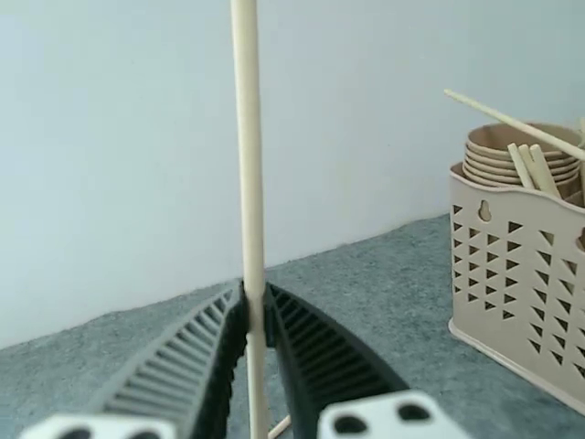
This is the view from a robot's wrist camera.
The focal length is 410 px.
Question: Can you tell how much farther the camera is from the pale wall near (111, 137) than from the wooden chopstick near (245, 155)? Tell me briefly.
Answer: 31.7 cm.

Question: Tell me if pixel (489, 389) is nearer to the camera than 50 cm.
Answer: Yes

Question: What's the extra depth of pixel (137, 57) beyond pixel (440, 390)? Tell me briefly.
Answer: by 8.9 cm

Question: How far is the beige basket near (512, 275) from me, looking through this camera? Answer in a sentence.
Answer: The depth is 29.6 cm.

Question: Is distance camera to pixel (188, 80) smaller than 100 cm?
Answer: Yes

